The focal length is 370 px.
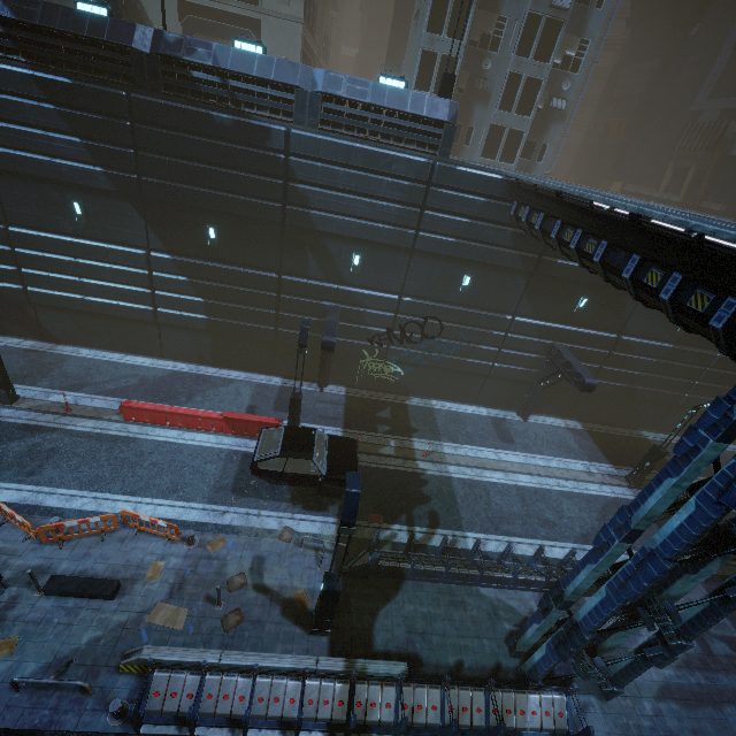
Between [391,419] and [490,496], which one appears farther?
[391,419]

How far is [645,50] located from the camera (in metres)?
36.9

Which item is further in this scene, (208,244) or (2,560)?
(208,244)

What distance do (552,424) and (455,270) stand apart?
37.3ft

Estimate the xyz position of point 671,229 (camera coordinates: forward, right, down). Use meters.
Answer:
(7.69, 6.33, -2.89)

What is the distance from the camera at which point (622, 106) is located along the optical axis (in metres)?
38.9

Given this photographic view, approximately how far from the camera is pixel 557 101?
26.5 metres

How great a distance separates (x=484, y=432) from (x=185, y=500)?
1470 cm

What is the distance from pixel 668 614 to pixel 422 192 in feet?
51.3

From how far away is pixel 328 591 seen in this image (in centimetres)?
943

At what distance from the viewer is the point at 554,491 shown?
57.1 feet

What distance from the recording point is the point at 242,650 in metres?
10.1

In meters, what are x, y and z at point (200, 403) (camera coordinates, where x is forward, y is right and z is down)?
(17.84, -8.11, 1.70)

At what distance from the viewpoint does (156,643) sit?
9.84m

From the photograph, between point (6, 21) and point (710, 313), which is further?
point (6, 21)

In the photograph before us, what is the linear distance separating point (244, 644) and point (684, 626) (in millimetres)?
11193

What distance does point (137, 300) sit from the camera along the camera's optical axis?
18.2m

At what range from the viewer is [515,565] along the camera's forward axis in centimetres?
1359

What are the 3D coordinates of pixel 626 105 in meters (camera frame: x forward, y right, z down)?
(38.44, 26.97, -27.45)

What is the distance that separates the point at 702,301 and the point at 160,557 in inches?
611

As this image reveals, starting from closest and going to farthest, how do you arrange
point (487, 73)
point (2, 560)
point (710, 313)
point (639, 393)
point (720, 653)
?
point (710, 313) < point (2, 560) < point (720, 653) < point (639, 393) < point (487, 73)

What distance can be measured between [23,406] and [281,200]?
1401cm

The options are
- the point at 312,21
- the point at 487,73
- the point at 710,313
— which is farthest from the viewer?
the point at 312,21
